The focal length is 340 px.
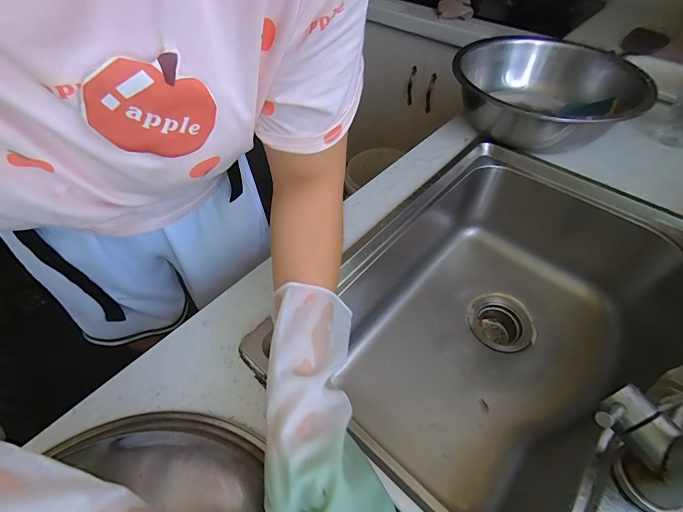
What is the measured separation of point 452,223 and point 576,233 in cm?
21.3

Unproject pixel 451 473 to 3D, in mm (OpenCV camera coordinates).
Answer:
(149, 294, 460)

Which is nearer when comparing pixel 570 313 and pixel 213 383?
pixel 213 383

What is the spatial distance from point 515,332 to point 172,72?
2.103ft

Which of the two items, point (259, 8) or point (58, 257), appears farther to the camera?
point (58, 257)

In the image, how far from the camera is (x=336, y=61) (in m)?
0.237

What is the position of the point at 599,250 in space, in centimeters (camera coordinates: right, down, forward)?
(43.8, -0.9, 57.7)

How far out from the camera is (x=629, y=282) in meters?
0.560

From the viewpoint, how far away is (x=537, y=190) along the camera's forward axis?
23.69 inches

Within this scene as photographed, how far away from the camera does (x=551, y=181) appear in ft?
1.896

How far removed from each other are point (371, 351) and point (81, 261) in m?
0.439

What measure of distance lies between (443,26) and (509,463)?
3.788ft

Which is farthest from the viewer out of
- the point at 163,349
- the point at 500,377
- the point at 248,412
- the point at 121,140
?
the point at 500,377

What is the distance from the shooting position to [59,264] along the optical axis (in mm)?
444

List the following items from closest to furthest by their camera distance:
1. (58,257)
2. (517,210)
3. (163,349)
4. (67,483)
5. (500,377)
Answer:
(67,483)
(163,349)
(58,257)
(500,377)
(517,210)

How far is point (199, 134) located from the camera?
21.2cm

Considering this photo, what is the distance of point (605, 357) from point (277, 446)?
1.796ft

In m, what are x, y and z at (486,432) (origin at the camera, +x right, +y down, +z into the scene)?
(0.208, 0.254, 0.487)

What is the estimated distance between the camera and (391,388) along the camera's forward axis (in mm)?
541

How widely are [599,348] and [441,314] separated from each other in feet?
0.815

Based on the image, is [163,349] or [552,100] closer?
[163,349]

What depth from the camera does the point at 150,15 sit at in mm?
162

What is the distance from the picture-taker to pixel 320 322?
0.983ft
